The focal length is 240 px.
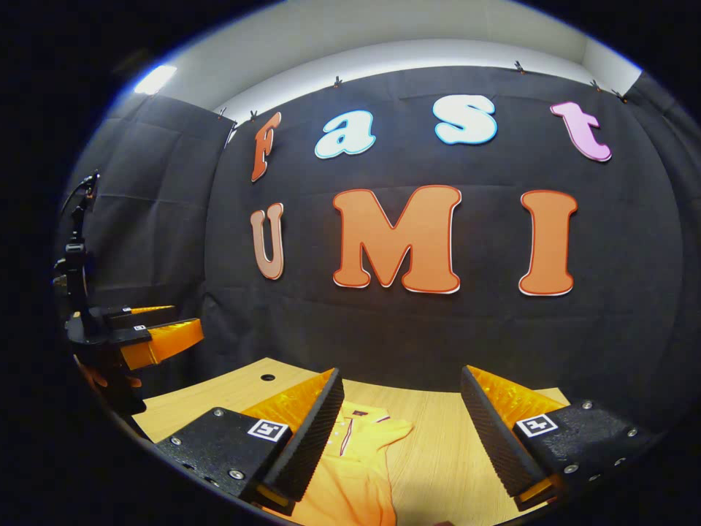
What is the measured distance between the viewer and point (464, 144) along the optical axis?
50.4 centimetres

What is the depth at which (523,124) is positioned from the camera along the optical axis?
1.361ft

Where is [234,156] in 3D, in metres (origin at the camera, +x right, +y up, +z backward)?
(-0.519, 0.504, -0.813)

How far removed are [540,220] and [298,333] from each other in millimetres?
839

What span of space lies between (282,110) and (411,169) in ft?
2.27

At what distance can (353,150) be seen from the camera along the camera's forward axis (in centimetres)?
65.7

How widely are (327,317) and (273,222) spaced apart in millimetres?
412

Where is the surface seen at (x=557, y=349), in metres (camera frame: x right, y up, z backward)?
(0.546, -0.271, -0.402)

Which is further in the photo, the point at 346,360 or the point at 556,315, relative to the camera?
the point at 346,360

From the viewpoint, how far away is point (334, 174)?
26.93 inches

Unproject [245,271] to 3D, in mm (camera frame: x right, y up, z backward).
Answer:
(-408, -33, -840)

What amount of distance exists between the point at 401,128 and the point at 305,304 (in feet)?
2.28

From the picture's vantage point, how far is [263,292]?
81.8 cm

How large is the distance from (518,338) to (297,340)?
70.5cm

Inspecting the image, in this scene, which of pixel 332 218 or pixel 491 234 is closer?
pixel 491 234

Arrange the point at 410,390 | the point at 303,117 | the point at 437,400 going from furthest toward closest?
the point at 303,117 → the point at 410,390 → the point at 437,400

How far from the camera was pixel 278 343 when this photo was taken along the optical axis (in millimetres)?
824

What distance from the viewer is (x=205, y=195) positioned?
78.9 cm

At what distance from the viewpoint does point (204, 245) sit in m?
0.82

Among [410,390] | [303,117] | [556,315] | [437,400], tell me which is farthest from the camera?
[303,117]

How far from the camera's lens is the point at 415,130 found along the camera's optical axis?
22.19 inches

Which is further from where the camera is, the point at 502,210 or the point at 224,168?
the point at 224,168

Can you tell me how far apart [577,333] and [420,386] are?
50.3cm
